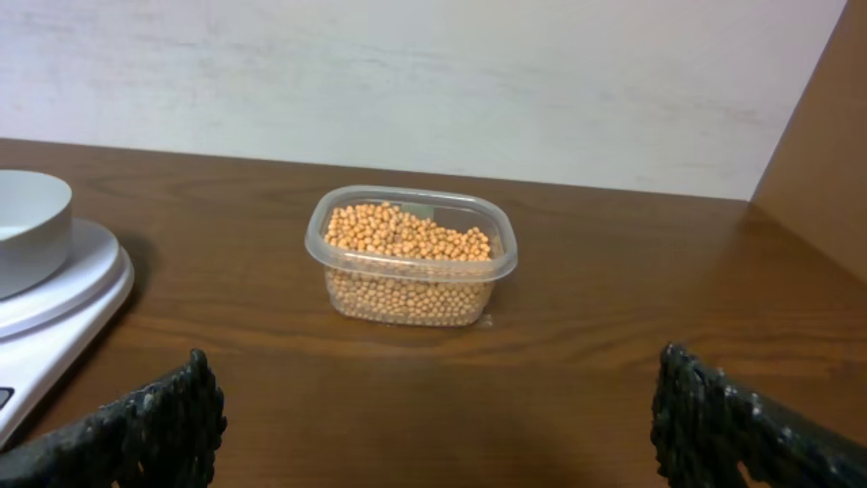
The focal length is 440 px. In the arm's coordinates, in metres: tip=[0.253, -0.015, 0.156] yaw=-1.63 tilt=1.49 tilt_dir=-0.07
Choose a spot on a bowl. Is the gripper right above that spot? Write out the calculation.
Bowl: at (34, 191)
Spot straight below the gripper: below the picture
Gap right in the picture ~ -0.289 m
Gap up in the picture ~ 0.231 m
Picture right, in the arm's axes = (cos(yaw), sin(yaw)) = (cos(-1.63), sin(-1.63)) = (-0.059, -0.998)
Picture up, in the arm's axes = (-sin(yaw), cos(yaw)) = (0.998, -0.059)
Move = gap right * picture right + gap up * picture up = -0.289 * (-0.059, -0.998) + 0.231 * (0.998, -0.059) = (0.248, 0.275) m
New position = tip + move = (0.253, -0.015) + (0.248, 0.275) = (0.501, 0.260) m
Length of the move = sqrt(0.248**2 + 0.275**2) = 0.370 m
Lined up (within 0.02 m)? 0.370 >= 0.02, so no
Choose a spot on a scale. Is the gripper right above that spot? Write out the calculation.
Scale: at (56, 316)
Spot straight below the gripper: below the picture
Gap right in the picture ~ -0.235 m
Gap up in the picture ~ 0.155 m
Picture right, in the arm's axes = (cos(yaw), sin(yaw)) = (cos(-1.63), sin(-1.63)) = (-0.059, -0.998)
Picture up, in the arm's axes = (-sin(yaw), cos(yaw)) = (0.998, -0.059)
Move = gap right * picture right + gap up * picture up = -0.235 * (-0.059, -0.998) + 0.155 * (0.998, -0.059) = (0.169, 0.225) m
New position = tip + move = (0.253, -0.015) + (0.169, 0.225) = (0.422, 0.210) m
Length of the move = sqrt(0.169**2 + 0.225**2) = 0.281 m
Lined up (within 0.02 m)? 0.281 >= 0.02, so no
